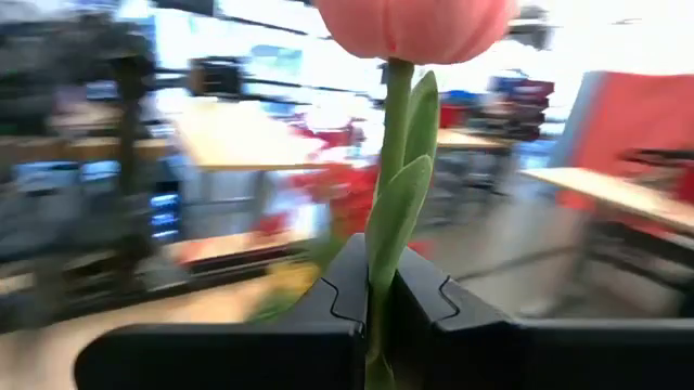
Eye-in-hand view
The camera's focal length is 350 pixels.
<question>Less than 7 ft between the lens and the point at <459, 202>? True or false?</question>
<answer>False.</answer>
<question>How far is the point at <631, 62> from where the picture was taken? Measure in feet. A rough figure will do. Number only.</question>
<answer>11</answer>
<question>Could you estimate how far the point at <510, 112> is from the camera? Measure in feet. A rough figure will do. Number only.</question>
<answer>12</answer>
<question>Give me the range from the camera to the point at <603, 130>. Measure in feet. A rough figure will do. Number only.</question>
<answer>11</answer>
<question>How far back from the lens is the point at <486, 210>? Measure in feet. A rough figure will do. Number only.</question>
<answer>13</answer>
